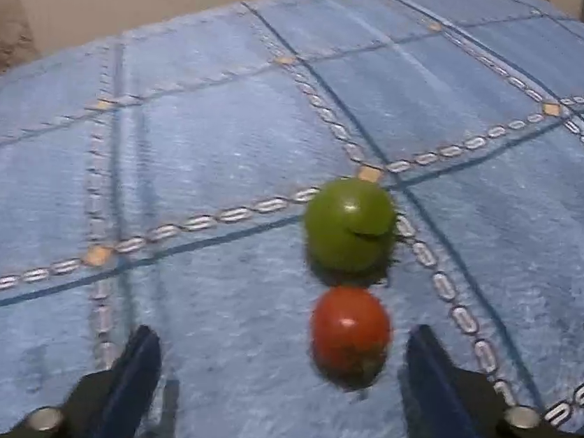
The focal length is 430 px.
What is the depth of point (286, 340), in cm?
14.2
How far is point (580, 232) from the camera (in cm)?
15.7
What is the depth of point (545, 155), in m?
0.188
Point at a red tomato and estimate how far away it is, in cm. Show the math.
Position in the image: (348, 318)
Edges: (311, 334), (390, 334)
Apparent span = 390 - 311 = 79 px
Real span ≈ 2.4 cm
Distance from the camera = focal length × real span / apparent span = 430 × 2.4 / 79 = 13.1 cm
